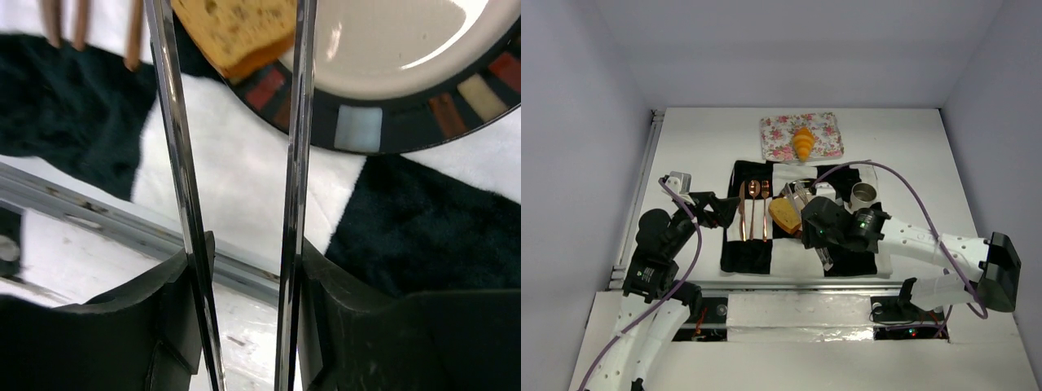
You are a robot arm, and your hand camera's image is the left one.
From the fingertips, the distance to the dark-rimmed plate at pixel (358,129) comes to 0.10 meters.
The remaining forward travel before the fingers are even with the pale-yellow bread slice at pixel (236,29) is 0.10 meters.
